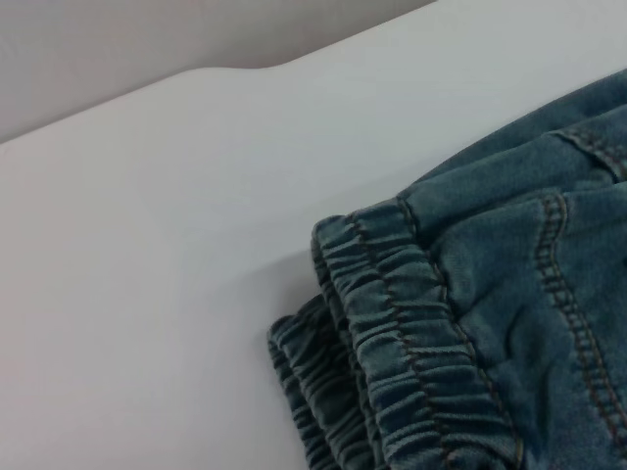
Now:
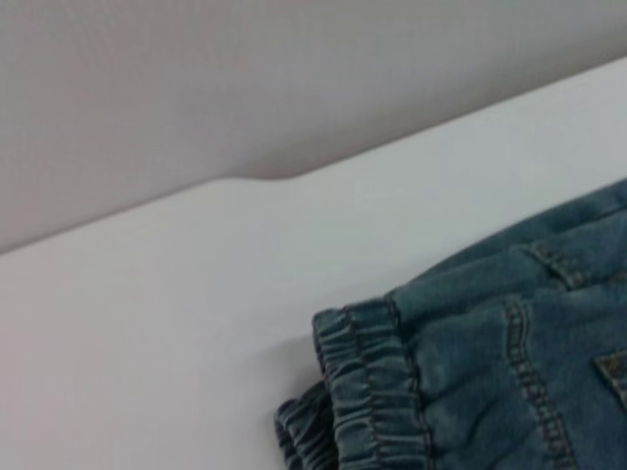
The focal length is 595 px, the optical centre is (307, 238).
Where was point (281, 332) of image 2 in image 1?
[271, 242]
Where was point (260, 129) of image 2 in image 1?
[237, 7]
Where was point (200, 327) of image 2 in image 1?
[178, 239]
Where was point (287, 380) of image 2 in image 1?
[280, 295]
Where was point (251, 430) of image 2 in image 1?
[241, 351]
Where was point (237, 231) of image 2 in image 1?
[216, 129]
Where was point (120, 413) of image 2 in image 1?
[92, 337]
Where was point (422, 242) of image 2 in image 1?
[431, 134]
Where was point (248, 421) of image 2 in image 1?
[237, 341]
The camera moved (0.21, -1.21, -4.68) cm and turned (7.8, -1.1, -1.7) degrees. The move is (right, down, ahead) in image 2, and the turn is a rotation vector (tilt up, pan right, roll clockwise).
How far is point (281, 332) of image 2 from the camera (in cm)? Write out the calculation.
Match in image 1: (271, 242)
Lens distortion: small
With the camera's turn undone = (271, 242) rotated by (-7.8, 1.1, 1.7) degrees = (281, 323)
Shift in y = 323 - 332 = -9 px, too small to triangulate
Estimated depth ≈ 34.5 cm
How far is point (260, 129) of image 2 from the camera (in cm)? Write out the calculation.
Match in image 1: (237, 7)
Lens distortion: small
With the camera's turn undone = (237, 7) rotated by (-7.8, 1.1, 1.7) degrees = (257, 95)
Shift in y = 95 - 129 = -34 px
Pixels from centre = 95 - 238 = -143 px
Depth = (focal length · move down - pixels from centre · move ahead) / shift = (595 · (-1.21) - (-143) · (-4.68)) / (-34) = (-719.95 - 669.24) / (-34) = -1389.19 / (-34) = 40.9 cm
